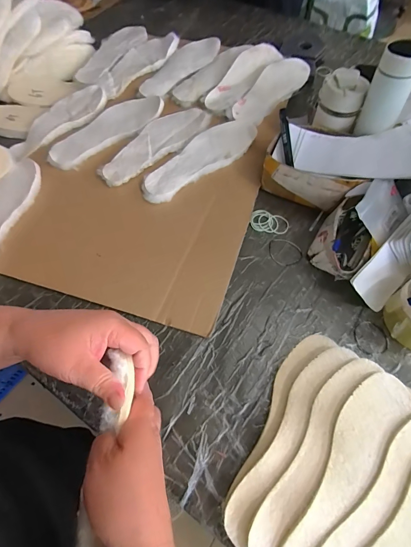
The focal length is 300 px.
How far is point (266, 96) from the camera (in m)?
0.731
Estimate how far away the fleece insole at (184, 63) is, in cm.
77.9
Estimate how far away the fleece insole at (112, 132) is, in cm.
68.7
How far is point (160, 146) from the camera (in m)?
0.660
